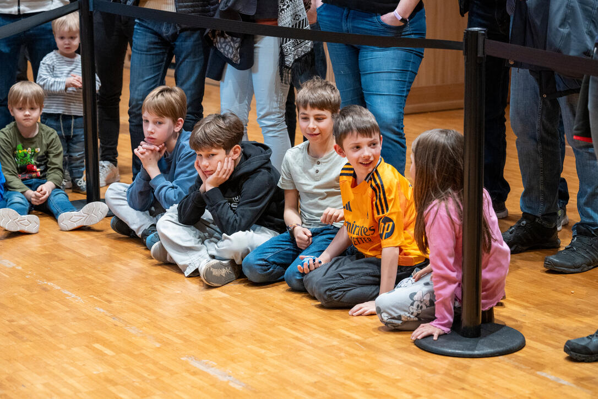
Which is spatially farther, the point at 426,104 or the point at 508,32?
the point at 426,104

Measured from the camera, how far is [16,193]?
7.59 meters

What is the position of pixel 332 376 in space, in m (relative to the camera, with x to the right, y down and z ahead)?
(0.09, 0.49, 4.39)

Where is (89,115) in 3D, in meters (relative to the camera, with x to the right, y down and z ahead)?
(-0.98, -0.39, 7.49)

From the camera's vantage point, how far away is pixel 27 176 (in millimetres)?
7926

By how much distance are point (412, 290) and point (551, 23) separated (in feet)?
4.53

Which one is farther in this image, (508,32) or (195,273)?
(508,32)

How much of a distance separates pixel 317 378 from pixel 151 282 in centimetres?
178

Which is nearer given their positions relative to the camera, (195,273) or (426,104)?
(195,273)

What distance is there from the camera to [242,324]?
17.1 ft

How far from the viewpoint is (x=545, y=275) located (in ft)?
20.1

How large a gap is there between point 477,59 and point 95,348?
1436mm

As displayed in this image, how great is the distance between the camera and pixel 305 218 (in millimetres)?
6211

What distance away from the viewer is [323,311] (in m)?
5.48

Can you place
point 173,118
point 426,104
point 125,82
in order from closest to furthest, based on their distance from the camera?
point 173,118
point 426,104
point 125,82

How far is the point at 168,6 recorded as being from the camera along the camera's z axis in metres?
7.82

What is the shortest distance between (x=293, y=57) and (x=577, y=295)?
74.9 inches

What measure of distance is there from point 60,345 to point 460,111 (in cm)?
887

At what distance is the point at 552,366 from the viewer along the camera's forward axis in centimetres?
448

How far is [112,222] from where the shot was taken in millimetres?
7246

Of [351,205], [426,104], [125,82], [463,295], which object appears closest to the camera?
[463,295]

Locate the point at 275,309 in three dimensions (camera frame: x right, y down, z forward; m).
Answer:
(-0.08, 0.38, 5.50)

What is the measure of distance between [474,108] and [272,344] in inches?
39.1
